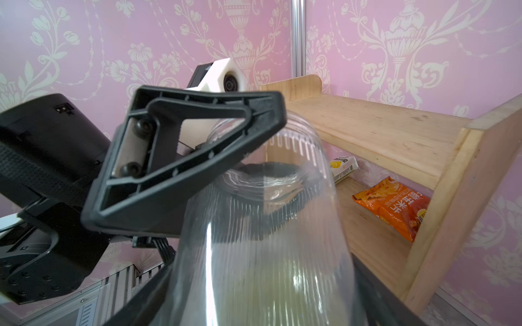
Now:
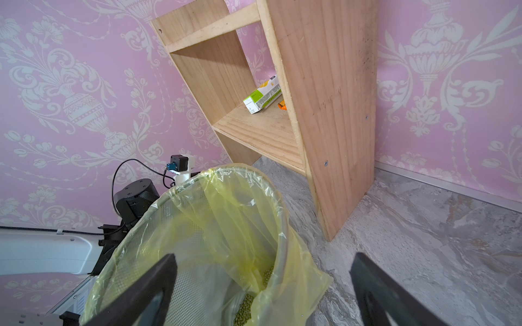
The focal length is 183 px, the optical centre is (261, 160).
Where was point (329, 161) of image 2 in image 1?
[415, 296]
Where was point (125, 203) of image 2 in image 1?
moved
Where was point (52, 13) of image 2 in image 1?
[179, 51]
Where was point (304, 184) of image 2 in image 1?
hidden
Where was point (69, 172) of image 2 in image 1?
hidden
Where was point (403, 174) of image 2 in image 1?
[462, 311]
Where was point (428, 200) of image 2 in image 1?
out of view
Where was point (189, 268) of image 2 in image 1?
out of view
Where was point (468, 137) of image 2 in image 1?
out of view
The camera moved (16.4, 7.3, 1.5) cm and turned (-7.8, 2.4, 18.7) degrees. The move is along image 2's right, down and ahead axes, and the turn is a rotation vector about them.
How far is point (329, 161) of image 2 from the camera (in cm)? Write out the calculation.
Same point in image 1: (415, 296)
Lens distortion: small, but non-square pixels can throw off triangulation
Estimated depth ≈ 30.8 cm
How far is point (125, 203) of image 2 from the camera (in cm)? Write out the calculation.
Same point in image 1: it moved, so can't triangulate
Estimated depth ≈ 34.3 cm
